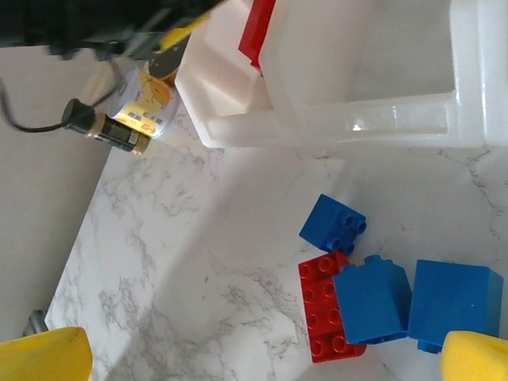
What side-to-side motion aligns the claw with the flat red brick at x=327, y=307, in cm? Just about 3.7 cm right.
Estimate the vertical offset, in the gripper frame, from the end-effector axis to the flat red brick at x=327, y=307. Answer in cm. It's 7.3 cm down.
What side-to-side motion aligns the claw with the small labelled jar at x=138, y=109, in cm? Just about 16.2 cm left.
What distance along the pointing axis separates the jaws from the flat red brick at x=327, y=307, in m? About 0.103 m.
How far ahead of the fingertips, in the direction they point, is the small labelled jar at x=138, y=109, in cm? 38.7 cm along the approach axis.
